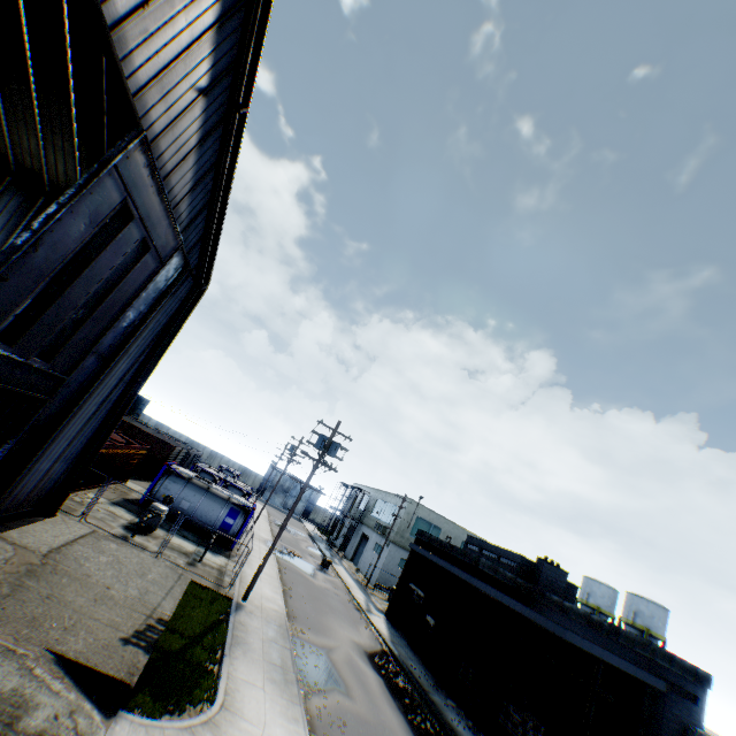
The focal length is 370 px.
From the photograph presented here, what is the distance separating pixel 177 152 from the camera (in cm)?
992

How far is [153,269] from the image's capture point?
11719 mm

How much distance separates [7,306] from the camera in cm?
743

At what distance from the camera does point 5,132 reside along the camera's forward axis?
1390cm

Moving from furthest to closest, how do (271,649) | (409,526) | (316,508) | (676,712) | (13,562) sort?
(316,508) > (409,526) > (676,712) > (271,649) > (13,562)

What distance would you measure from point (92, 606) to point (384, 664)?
16.1 m

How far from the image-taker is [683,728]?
16219 millimetres

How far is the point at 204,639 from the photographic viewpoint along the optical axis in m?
12.8

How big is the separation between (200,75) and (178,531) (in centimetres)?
2375

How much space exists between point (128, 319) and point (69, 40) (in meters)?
8.57

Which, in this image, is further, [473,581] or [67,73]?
[473,581]

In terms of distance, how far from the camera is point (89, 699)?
796 cm

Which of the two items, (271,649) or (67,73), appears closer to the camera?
(67,73)

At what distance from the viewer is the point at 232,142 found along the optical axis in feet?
39.3

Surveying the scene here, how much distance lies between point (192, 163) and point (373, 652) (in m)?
25.0

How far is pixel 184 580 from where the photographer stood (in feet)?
50.4

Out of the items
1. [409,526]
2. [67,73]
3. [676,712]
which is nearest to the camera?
[67,73]

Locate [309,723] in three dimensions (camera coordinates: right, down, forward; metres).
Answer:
(-1.85, 11.36, 11.75)

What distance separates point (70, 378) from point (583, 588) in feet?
199

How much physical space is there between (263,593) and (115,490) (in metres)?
12.7

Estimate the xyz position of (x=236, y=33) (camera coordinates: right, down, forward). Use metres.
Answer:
(-3.39, -8.60, 9.47)

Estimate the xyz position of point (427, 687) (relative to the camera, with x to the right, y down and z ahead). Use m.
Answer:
(3.14, 16.91, 19.50)

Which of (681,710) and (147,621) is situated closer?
(147,621)
